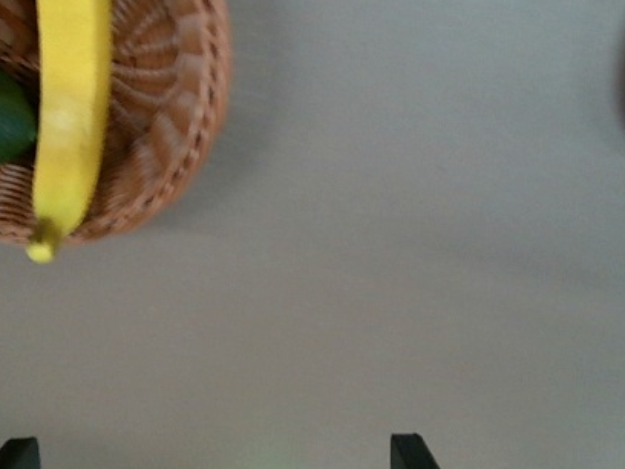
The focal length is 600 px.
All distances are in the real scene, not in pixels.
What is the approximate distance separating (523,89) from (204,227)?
0.24m

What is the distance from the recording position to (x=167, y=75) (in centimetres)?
36.8

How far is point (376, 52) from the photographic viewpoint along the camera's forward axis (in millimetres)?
393

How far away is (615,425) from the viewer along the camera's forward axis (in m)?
0.58

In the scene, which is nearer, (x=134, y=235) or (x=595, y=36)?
(x=595, y=36)

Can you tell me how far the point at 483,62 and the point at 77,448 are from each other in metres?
0.48

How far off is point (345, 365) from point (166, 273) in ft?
0.58

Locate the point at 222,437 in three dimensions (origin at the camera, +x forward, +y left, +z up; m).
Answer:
(0.551, 0.085, -0.190)

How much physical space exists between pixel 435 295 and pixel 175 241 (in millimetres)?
213

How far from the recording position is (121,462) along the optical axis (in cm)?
55.5

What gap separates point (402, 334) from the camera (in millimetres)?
509

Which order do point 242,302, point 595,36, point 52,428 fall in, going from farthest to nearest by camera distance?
point 52,428
point 242,302
point 595,36

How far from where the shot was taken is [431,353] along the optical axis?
20.52 inches

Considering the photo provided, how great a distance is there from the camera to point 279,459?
0.57 meters

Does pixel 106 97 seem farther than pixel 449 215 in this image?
No

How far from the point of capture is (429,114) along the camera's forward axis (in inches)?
16.42

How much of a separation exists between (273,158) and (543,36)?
0.19 meters

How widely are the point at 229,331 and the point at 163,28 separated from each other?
0.25 m

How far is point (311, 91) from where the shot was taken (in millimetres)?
401

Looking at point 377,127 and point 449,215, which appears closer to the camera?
point 377,127

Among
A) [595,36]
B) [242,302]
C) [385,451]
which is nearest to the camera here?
[595,36]

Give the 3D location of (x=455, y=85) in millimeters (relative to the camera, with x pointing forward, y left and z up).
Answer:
(408, -95, 101)

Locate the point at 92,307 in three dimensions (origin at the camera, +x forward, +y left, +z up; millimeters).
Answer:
(467, 179, -59)
